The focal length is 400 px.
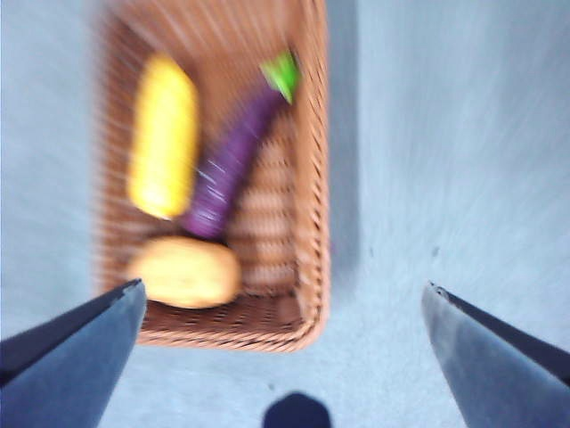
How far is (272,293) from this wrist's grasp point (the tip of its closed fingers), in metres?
0.223

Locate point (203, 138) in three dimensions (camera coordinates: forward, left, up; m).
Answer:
(0.375, 0.083, 0.069)

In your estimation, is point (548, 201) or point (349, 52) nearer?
point (548, 201)

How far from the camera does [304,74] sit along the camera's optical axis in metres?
0.320

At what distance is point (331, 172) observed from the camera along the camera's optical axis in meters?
0.358

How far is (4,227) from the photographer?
418 mm

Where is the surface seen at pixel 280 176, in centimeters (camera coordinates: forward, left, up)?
(36.0, 1.1, 3.3)

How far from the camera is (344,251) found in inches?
13.86

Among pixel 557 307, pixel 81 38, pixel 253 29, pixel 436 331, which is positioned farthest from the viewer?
pixel 81 38

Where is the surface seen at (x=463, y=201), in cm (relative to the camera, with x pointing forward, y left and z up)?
(33.6, -14.3, 1.0)

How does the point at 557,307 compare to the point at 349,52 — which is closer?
the point at 557,307

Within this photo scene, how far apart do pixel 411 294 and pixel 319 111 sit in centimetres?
17.0

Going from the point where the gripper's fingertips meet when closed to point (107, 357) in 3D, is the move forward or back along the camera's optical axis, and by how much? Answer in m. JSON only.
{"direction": "back", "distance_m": 0.048}

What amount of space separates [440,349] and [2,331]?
466 mm

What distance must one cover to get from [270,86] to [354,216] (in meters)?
0.132

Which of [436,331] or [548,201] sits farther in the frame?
[548,201]

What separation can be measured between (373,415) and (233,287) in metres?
0.261

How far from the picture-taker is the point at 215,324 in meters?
0.316

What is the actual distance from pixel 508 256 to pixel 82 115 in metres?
0.418

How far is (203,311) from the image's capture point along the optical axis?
0.332 m

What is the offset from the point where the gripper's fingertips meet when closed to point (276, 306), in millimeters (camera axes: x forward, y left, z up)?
(202, 13, -52)

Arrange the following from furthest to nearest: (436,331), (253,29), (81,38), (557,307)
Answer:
(81,38) > (253,29) > (557,307) > (436,331)

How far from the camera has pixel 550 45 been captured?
0.330m

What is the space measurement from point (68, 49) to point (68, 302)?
0.257m

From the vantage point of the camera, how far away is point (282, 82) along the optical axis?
32.9 centimetres

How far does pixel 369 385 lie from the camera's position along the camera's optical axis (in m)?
0.064

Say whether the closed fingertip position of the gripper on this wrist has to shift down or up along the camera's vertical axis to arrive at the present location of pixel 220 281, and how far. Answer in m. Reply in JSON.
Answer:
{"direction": "down", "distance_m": 0.027}
